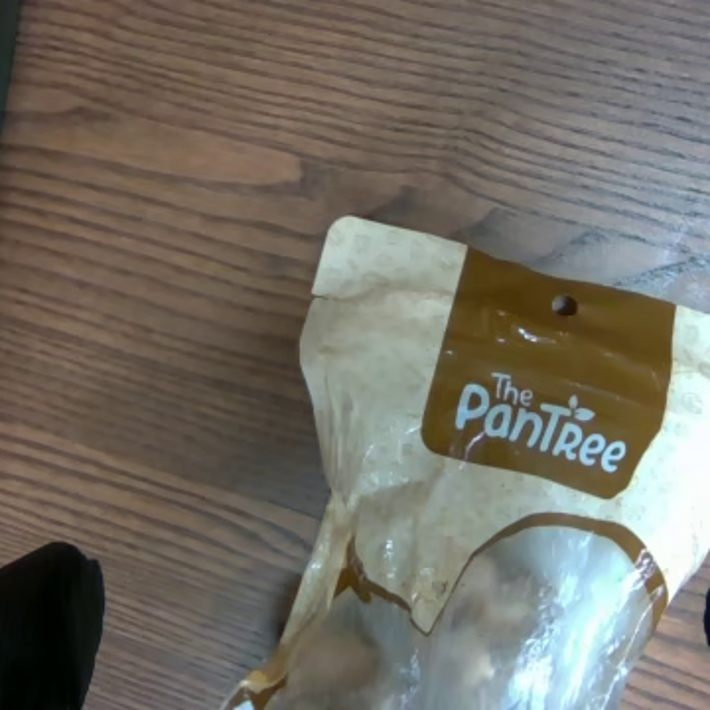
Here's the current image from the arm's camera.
In the left-right direction, the packet at x=549, y=411 is displaced from the claw by 0.044 m to the right.
The camera is separated from the packet at x=549, y=411 by 0.184 m.
